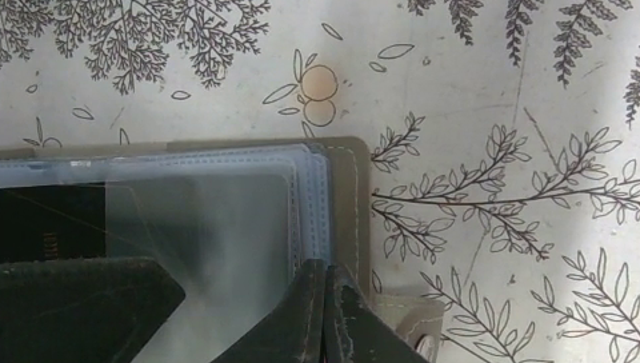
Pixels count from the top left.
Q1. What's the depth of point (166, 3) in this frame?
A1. 16.7 cm

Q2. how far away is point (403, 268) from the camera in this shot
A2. 15.2 cm

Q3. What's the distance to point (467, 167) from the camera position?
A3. 14.8 cm

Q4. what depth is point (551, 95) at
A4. 14.2 cm

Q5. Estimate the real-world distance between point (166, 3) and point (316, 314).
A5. 10.7 cm

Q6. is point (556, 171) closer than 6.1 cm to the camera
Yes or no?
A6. no

